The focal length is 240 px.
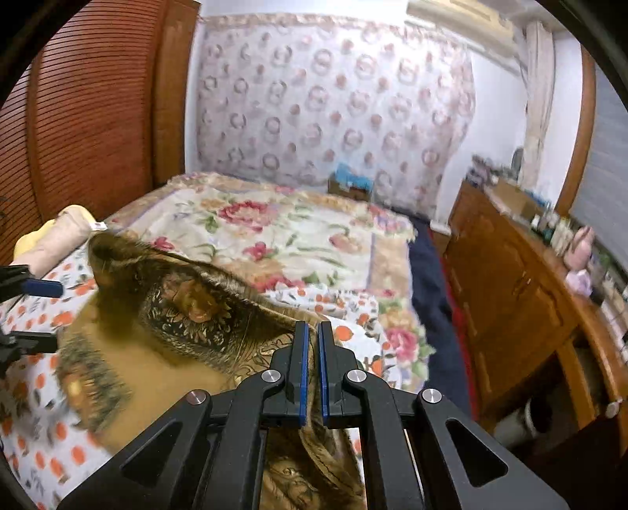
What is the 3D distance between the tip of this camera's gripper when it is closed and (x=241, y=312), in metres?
0.072

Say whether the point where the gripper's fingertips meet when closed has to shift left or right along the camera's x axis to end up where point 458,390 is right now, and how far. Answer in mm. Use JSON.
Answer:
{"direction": "right", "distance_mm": 371}

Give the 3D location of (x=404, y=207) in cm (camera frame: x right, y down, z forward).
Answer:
(75.8, -49.1, 186.1)

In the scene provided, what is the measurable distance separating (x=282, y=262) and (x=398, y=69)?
1668 millimetres

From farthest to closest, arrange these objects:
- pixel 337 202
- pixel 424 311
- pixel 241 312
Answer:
pixel 337 202 → pixel 424 311 → pixel 241 312

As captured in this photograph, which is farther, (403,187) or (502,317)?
(403,187)

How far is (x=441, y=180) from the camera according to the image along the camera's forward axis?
5.456ft

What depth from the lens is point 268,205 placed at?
1.083 meters

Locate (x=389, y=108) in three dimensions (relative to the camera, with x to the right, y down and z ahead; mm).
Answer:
(570, -1175, 1451)

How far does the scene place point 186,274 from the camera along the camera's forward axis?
0.622 feet

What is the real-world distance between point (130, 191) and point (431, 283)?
1.439 meters

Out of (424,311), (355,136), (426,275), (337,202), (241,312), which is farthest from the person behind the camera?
(355,136)

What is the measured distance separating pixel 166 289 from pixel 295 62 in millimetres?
1934

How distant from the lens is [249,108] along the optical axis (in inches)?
63.14

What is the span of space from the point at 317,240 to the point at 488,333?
3.407 ft

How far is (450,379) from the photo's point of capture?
50.2 cm

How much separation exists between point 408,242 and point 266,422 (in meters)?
1.067

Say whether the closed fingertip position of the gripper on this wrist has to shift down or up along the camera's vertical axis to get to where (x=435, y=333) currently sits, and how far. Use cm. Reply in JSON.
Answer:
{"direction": "down", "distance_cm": 15.4}

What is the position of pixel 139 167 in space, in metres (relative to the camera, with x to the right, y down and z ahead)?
(-0.894, -0.518, 0.950)

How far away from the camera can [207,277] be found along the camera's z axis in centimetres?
18.1

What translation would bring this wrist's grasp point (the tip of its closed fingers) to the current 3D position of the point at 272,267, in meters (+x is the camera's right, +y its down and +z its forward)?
(-0.121, -0.037, 0.614)

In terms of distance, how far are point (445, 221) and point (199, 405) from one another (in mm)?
2204

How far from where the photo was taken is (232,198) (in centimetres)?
109.3

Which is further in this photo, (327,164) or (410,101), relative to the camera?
(327,164)

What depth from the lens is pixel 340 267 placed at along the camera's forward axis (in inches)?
31.58

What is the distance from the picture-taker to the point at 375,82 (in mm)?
1353

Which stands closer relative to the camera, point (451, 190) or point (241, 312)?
point (241, 312)
